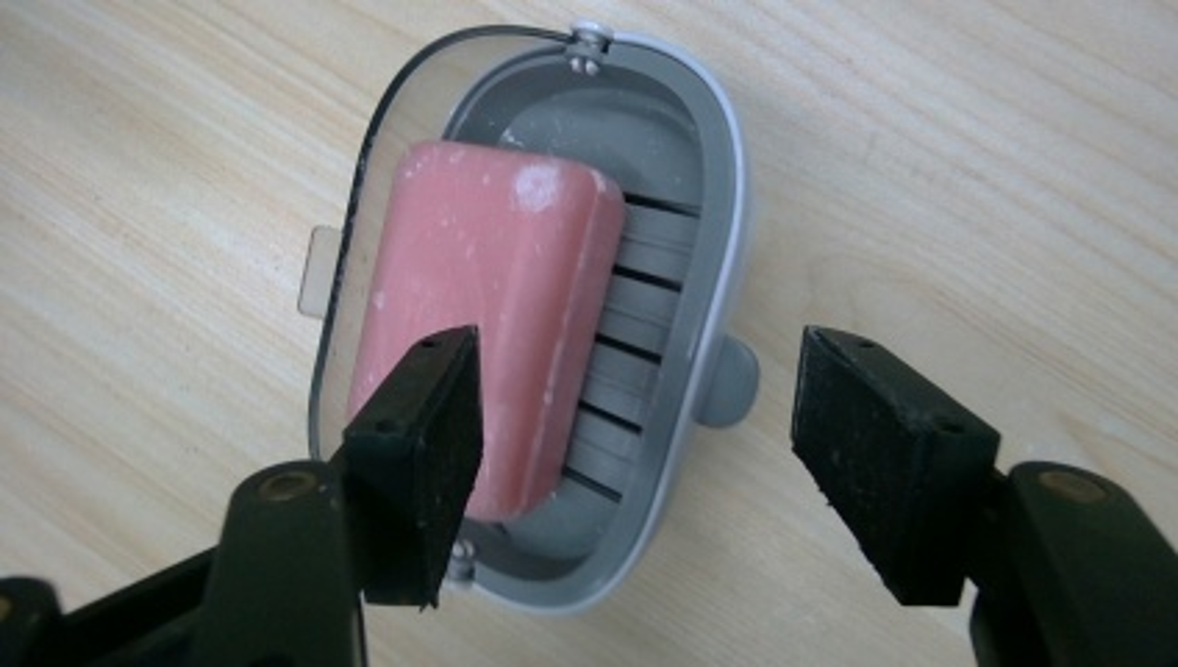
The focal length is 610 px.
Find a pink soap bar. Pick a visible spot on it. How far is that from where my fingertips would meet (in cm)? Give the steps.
Where the fingertips would meet: pixel (635, 368), depth: about 11.2 cm
Pink soap bar: pixel (504, 220), depth: about 14.7 cm
Forward = object depth - fingertip depth = 14.7 - 11.2 = 3.5 cm
Right of the fingertips: about -2.9 cm
Down from the fingertips: about -3.4 cm
Total distance = sqrt(forward^2 + right^2 + down^2) = sqrt(3.5^2 + (-2.9)^2 + (-3.4)^2) = 5.7 cm
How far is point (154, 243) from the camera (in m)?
0.199
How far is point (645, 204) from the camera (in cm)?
16.5
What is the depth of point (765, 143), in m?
0.172
